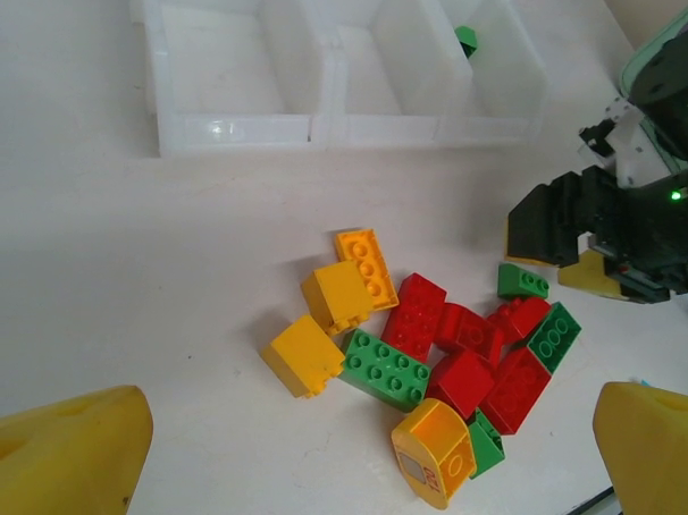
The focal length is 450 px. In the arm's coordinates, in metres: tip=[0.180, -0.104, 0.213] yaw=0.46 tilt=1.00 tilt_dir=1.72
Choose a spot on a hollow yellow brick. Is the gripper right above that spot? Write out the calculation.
Hollow yellow brick: pixel (303, 356)
Spot straight below the gripper: (224, 450)
Gap right in the image ≈ 0.036 m
Gap up in the image ≈ 0.050 m
Image right, in the arm's axes = (cos(yaw), sin(yaw)) = (cos(0.46), sin(0.46)) = (0.896, 0.444)
Image up, in the arm's axes = (-sin(yaw), cos(yaw)) = (-0.444, 0.896)
Move = gap right * image right + gap up * image up = 0.036 * (0.896, 0.444) + 0.050 * (-0.444, 0.896) = (0.010, 0.061) m
New position = tip + move = (0.180, -0.104) + (0.010, 0.061) = (0.190, -0.043) m
Length of the move = sqrt(0.010^2 + 0.061^2) = 0.062 m
Lined up (within 0.02 m)? 0.062 >= 0.02, so no
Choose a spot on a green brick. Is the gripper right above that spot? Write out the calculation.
Green brick: pixel (377, 368)
Spot straight below the gripper: (224, 450)
Gap right in the image ≈ 0.089 m
Gap up in the image ≈ 0.050 m
Image right, in the arm's axes = (cos(yaw), sin(yaw)) = (cos(0.46), sin(0.46)) = (0.896, 0.444)
Image up, in the arm's axes = (-sin(yaw), cos(yaw)) = (-0.444, 0.896)
Move = gap right * image right + gap up * image up = 0.089 * (0.896, 0.444) + 0.050 * (-0.444, 0.896) = (0.058, 0.084) m
New position = tip + move = (0.180, -0.104) + (0.058, 0.084) = (0.238, -0.020) m
Length of the move = sqrt(0.058^2 + 0.084^2) = 0.102 m
Lined up (within 0.02 m)? 0.102 >= 0.02, so no
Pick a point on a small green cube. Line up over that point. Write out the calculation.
Small green cube: pixel (516, 283)
Spot straight below the gripper: (224, 450)
Gap right in the image ≈ 0.220 m
Gap up in the image ≈ 0.129 m
Image right, in the arm's axes = (cos(yaw), sin(yaw)) = (cos(0.46), sin(0.46)) = (0.896, 0.444)
Image up, in the arm's axes = (-sin(yaw), cos(yaw)) = (-0.444, 0.896)
Move = gap right * image right + gap up * image up = 0.220 * (0.896, 0.444) + 0.129 * (-0.444, 0.896) = (0.140, 0.213) m
New position = tip + move = (0.180, -0.104) + (0.140, 0.213) = (0.320, 0.109) m
Length of the move = sqrt(0.140^2 + 0.213^2) = 0.255 m
Lined up to begin with (within 0.02 m)? 0.255 >= 0.02, so no
